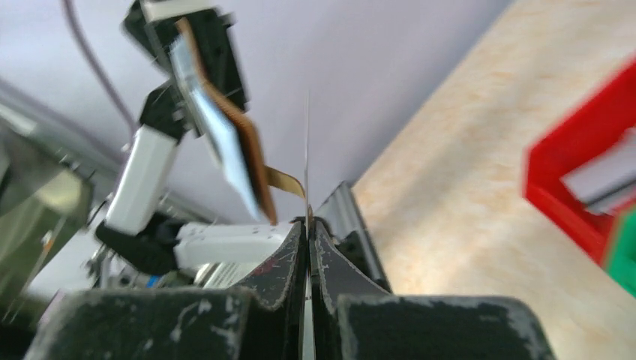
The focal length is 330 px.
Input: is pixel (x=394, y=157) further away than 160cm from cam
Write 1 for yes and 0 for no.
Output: 0
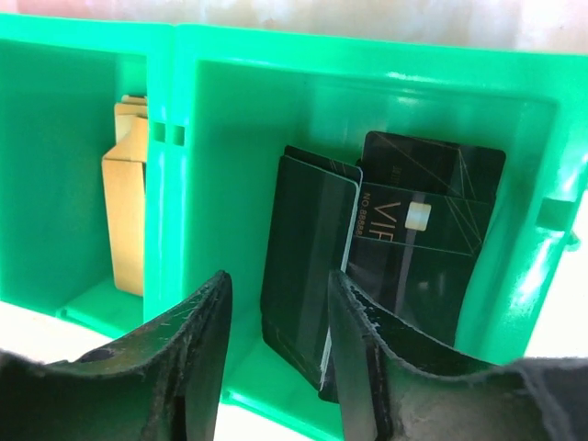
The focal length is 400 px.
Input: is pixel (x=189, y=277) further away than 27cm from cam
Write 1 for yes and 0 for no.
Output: 0
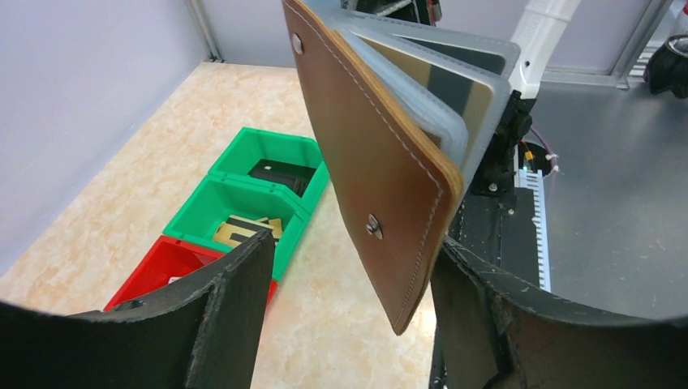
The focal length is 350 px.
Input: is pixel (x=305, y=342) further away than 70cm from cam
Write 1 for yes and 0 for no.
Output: 0
